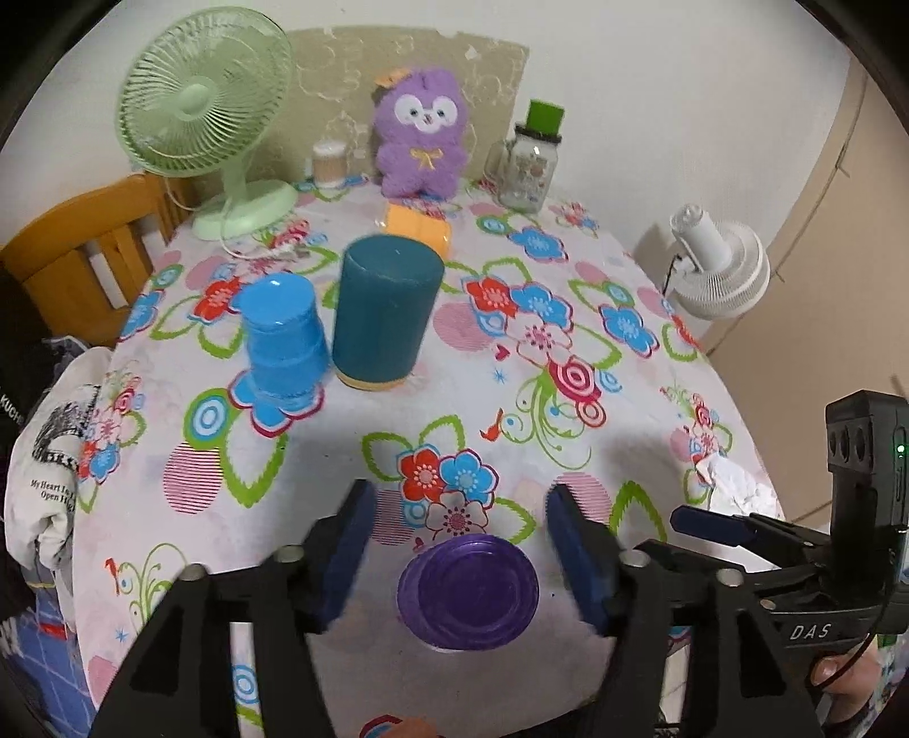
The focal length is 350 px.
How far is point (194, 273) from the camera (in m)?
0.317
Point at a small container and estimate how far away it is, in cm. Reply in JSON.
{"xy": [330, 164], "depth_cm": 43.1}
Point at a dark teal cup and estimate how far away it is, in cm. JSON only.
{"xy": [385, 313], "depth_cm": 20.0}
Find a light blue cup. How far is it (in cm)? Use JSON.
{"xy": [283, 335], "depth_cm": 20.1}
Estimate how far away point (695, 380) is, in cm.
34.5
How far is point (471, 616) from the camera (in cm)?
12.2
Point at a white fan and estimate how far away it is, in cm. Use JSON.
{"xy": [717, 264], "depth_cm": 59.1}
